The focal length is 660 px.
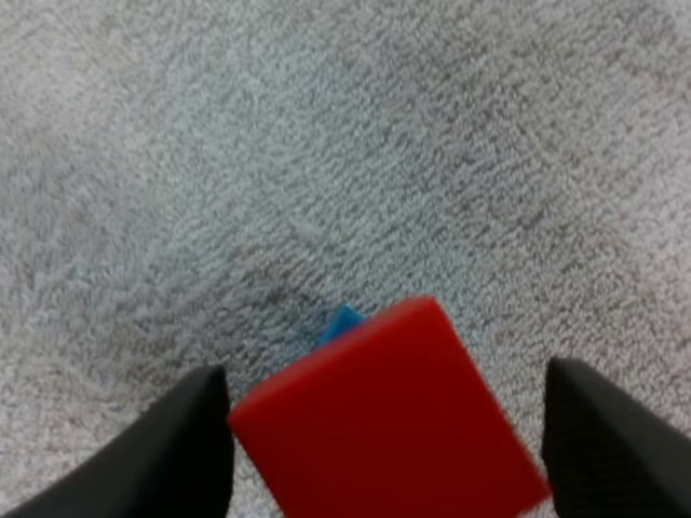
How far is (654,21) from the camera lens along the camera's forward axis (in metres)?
0.19

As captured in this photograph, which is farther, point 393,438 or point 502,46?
point 502,46

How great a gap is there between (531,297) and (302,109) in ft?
0.27

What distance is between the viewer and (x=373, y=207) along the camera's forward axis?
18.5cm

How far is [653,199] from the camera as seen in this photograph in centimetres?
18.8

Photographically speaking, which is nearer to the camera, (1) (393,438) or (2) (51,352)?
(1) (393,438)

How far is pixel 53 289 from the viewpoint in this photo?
181 millimetres

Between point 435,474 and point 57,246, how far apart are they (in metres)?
0.13

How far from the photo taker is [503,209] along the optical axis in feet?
0.61

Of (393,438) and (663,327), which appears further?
(663,327)

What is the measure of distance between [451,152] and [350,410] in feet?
0.35

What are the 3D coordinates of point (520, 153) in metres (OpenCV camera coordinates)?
(0.048, -0.033, 0.187)

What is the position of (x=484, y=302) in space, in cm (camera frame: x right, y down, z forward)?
(3.7, 0.9, 18.5)

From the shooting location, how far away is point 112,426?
18.0cm

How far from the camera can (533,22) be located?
7.46 inches

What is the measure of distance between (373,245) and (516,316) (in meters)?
0.04

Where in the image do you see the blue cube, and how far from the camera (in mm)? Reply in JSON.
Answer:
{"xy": [343, 322], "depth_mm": 144}

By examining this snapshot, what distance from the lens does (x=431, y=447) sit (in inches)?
3.95

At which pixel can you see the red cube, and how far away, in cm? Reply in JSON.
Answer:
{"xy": [389, 431], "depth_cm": 10.0}
